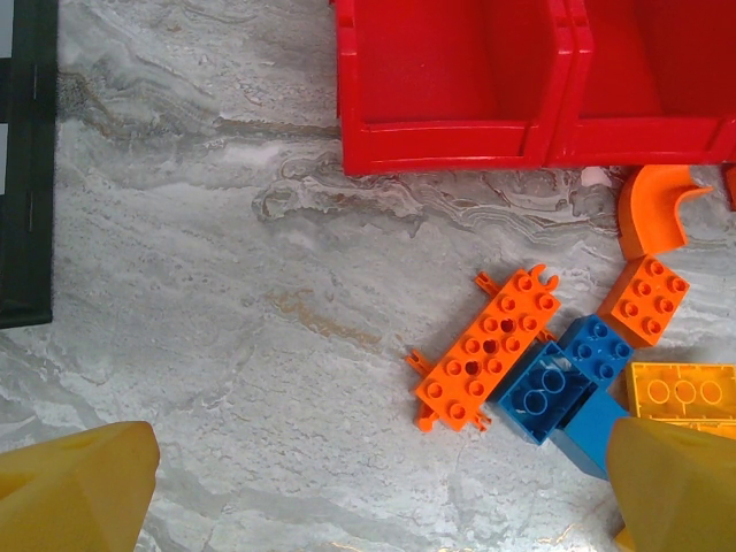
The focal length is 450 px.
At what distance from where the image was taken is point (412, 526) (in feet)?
0.791

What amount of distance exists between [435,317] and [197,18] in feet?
0.838

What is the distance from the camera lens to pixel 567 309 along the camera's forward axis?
0.279 m

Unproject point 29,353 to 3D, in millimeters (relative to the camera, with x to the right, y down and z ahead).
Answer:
(-187, 42, 243)

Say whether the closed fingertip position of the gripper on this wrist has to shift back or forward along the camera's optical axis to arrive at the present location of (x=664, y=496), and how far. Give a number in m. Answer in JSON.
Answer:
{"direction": "back", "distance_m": 0.017}

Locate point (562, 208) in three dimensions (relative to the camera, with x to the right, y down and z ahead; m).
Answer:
(0.125, -0.045, 0.295)

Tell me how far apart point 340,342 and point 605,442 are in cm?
14.9

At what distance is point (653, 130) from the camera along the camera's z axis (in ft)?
0.869

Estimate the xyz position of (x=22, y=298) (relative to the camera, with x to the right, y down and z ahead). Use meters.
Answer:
(-0.176, 0.011, 0.223)

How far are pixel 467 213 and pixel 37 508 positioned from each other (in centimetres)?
26.0

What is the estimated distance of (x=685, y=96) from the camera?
307 mm

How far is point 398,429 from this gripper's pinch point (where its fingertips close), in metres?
0.168

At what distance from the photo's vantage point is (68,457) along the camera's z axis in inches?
2.90

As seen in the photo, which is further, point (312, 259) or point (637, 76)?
point (637, 76)

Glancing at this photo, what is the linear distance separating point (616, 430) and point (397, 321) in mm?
180

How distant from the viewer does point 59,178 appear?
0.267 metres

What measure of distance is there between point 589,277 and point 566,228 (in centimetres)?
3.5

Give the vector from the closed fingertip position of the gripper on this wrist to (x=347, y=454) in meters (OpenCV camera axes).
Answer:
(-0.015, 0.062, 0.154)

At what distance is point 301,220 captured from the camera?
0.276m

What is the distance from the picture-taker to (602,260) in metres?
0.289

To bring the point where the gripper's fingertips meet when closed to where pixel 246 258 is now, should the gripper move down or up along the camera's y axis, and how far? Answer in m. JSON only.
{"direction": "up", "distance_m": 0.046}

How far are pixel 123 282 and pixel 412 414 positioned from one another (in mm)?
181

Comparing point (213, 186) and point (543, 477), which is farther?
point (213, 186)

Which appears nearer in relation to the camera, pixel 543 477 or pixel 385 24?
pixel 543 477

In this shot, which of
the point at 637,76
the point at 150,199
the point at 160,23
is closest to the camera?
the point at 150,199

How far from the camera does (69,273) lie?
0.836ft

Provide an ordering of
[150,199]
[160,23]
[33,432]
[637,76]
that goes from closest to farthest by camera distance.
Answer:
[33,432], [150,199], [160,23], [637,76]
